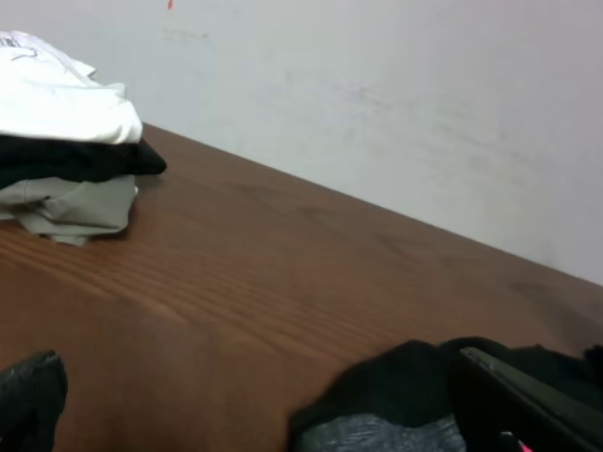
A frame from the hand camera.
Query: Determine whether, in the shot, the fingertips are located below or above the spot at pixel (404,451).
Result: Above.
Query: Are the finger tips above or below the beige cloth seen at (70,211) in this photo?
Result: Below.
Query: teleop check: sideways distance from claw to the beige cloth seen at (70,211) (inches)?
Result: Left by 5.9 inches.
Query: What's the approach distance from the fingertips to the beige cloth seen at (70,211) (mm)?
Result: 224 millimetres.
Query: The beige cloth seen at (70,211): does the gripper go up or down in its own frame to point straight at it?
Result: Down.
